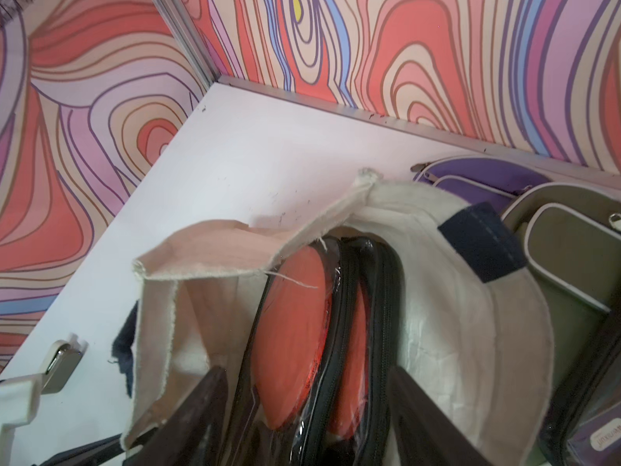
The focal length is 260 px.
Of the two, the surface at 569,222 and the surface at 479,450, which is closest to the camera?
The surface at 479,450.
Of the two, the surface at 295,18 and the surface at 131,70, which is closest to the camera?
The surface at 295,18.
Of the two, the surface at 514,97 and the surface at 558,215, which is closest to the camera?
The surface at 558,215.
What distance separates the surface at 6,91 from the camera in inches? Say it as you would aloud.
Fourteen inches.
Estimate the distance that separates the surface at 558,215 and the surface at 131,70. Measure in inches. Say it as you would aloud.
Twenty-seven inches.
